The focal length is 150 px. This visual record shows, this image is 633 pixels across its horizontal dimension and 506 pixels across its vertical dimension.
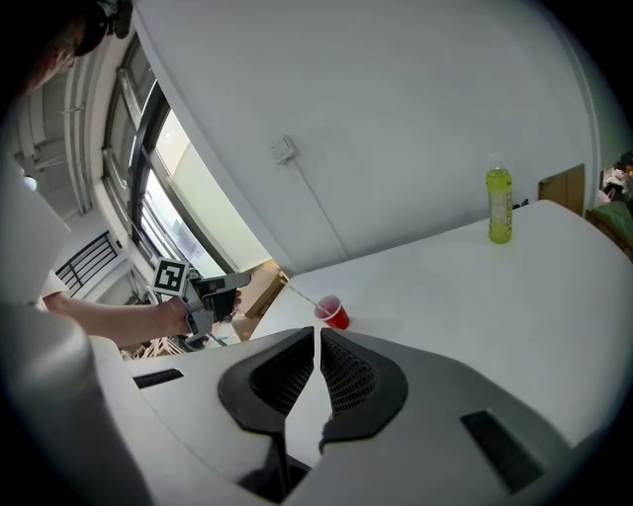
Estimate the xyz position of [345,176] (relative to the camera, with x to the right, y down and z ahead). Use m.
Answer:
(0.098, -0.287, 0.509)

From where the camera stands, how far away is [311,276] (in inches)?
25.91

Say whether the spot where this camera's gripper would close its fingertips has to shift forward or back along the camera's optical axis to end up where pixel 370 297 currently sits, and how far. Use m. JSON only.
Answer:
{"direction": "forward", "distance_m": 0.280}

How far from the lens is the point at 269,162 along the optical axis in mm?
531

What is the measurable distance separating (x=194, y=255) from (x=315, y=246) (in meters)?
1.71

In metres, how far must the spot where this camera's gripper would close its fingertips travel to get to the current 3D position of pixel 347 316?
0.28

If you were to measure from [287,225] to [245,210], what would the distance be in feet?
0.72

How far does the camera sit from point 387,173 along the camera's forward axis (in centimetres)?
46.8

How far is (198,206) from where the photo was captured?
44.86 inches

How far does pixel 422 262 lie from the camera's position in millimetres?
372

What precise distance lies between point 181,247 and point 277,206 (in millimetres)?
1812

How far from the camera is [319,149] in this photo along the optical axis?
47.4 cm

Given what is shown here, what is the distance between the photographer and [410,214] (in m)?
0.53

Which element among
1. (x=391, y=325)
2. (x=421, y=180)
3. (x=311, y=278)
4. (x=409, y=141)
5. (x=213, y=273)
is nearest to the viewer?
(x=391, y=325)

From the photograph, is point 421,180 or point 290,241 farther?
point 290,241

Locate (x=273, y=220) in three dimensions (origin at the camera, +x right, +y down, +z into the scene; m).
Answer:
(-0.212, -0.158, 0.674)

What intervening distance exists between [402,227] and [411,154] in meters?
0.28

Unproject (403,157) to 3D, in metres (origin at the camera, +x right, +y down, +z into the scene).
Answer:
(0.290, -0.335, 0.425)

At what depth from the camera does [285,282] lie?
75.2cm

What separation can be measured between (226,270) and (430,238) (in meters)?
1.71

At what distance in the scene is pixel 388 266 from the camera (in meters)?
0.44

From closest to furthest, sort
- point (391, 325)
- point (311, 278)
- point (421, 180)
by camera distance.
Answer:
point (391, 325)
point (421, 180)
point (311, 278)

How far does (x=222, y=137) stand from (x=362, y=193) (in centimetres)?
65.6

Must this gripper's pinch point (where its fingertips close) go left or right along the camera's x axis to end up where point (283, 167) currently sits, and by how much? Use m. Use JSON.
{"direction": "left", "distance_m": 0.133}

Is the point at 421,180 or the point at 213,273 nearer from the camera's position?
the point at 421,180

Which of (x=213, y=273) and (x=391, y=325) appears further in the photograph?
(x=213, y=273)

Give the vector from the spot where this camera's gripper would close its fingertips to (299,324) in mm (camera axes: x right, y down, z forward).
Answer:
(-56, 169, 341)
